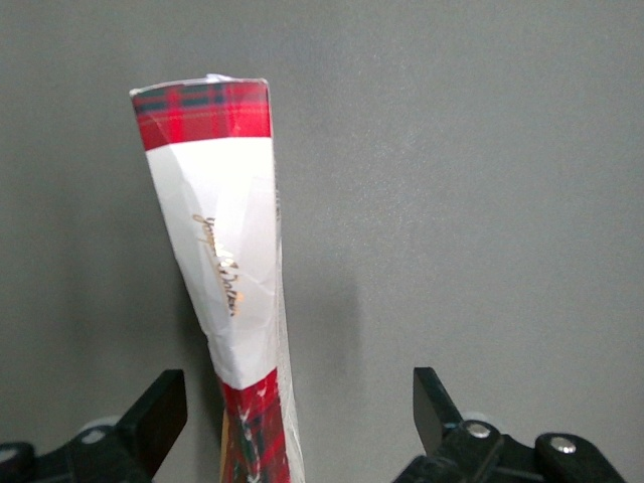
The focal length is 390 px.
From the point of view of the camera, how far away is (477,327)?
24.4 cm

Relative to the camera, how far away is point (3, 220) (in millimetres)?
208

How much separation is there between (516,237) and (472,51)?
114 mm

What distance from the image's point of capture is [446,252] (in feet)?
0.775

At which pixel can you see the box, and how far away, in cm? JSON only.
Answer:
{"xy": [223, 253], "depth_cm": 11.3}

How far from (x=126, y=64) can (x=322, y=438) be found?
241 mm

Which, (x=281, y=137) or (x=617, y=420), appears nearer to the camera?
(x=281, y=137)

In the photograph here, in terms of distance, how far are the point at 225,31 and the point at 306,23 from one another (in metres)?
0.044

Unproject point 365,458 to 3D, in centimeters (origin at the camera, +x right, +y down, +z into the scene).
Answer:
(2.6, 13.3, 24.5)

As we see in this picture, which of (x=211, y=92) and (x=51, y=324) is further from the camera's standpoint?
(x=51, y=324)

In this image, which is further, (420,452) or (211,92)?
(420,452)

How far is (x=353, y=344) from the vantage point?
0.774 feet

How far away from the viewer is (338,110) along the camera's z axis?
221 millimetres

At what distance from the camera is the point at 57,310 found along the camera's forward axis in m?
0.216

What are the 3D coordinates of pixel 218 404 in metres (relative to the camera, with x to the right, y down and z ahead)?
(-0.063, 0.093, 0.231)

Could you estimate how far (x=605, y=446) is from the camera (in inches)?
10.32

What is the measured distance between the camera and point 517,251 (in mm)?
241

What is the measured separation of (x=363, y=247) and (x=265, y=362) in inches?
4.80
